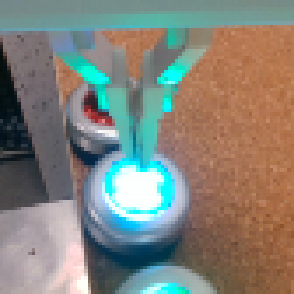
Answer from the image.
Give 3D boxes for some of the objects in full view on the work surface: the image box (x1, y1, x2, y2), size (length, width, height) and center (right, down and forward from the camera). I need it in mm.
1. round silver push light: [80, 150, 189, 256]; [65, 62, 43]; [-8, 39, 238] mm

